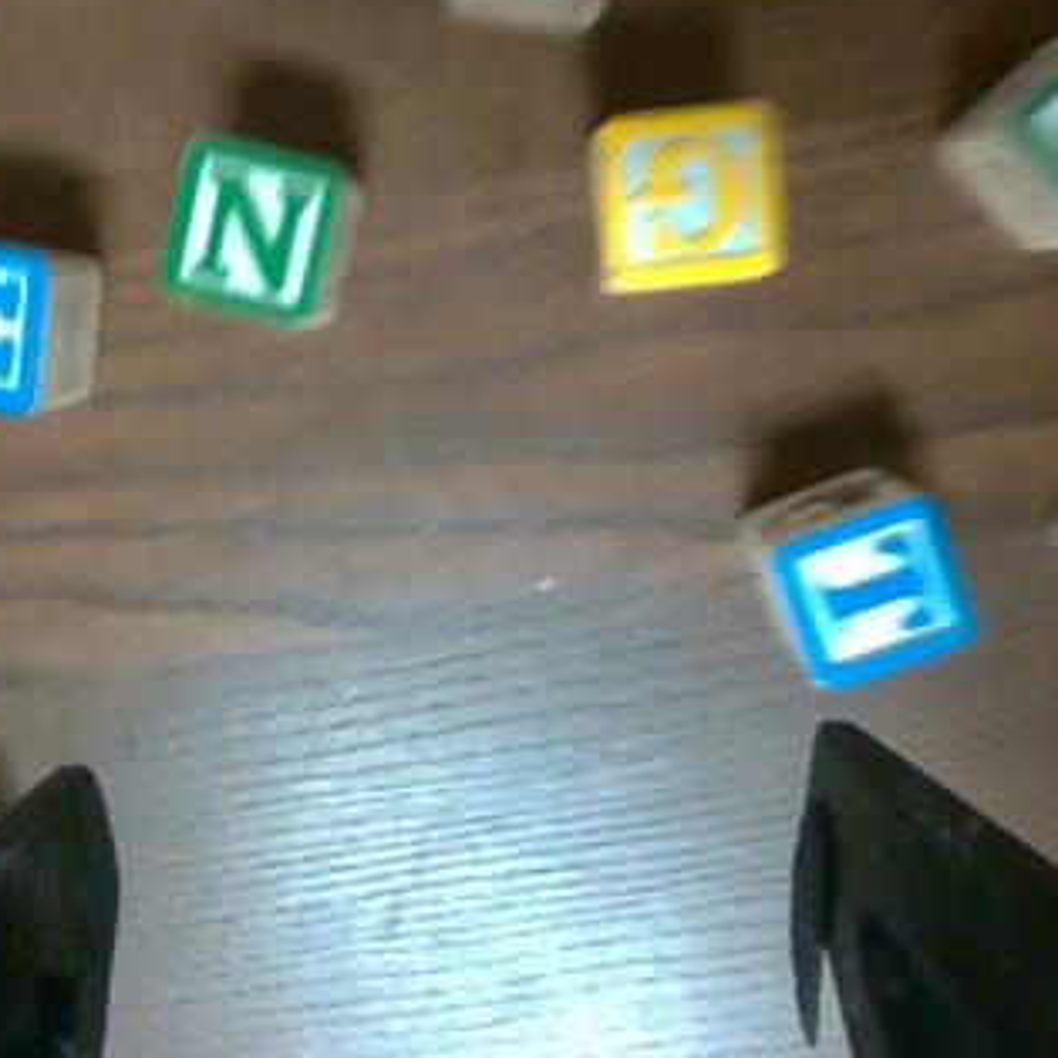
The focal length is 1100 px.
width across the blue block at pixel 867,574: 3 centimeters.
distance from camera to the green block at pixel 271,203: 20 centimeters.
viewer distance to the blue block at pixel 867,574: 20 centimeters.
